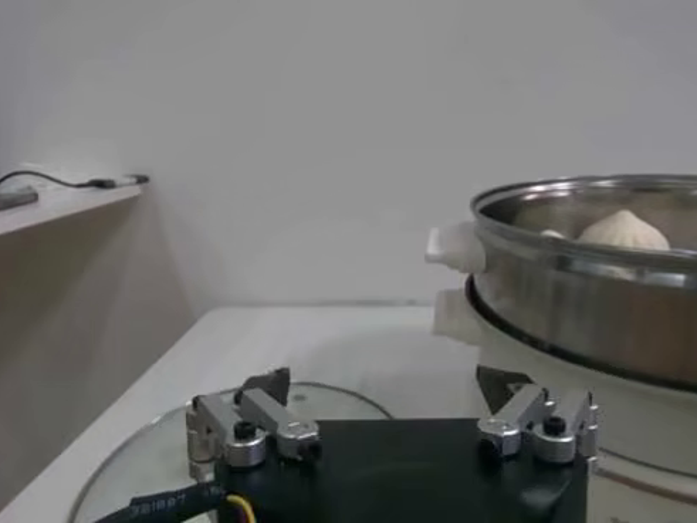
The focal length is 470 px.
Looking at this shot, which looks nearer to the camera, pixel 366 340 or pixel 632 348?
pixel 632 348

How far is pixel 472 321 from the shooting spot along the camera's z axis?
1.158ft

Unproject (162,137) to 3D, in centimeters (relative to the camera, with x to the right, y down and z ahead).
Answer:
(-28.8, -19.2, 73.0)

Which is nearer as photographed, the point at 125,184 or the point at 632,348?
the point at 632,348

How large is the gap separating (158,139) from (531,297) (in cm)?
64.2

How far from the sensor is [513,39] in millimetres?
614

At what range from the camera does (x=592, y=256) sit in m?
0.244

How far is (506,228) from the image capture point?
292 millimetres

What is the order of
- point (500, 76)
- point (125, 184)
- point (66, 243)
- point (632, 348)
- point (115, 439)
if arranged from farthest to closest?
point (66, 243) > point (125, 184) > point (500, 76) > point (115, 439) > point (632, 348)

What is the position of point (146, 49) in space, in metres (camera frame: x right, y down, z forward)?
(-0.298, -0.313, 0.696)

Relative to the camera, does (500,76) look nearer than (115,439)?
No

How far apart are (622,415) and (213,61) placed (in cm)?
67.1

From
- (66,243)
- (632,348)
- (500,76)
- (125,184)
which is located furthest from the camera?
(66,243)

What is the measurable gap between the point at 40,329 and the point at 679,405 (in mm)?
970

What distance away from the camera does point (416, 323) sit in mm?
673

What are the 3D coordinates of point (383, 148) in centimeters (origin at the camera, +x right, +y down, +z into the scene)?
(5.2, -16.5, 68.4)

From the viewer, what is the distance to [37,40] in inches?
28.27

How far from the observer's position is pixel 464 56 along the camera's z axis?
24.81 inches

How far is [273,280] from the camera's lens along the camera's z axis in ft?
2.524

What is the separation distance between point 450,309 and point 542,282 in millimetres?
118

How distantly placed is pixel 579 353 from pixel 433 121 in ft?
1.538

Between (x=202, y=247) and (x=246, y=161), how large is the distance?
0.538 ft

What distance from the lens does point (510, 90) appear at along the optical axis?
2.077ft
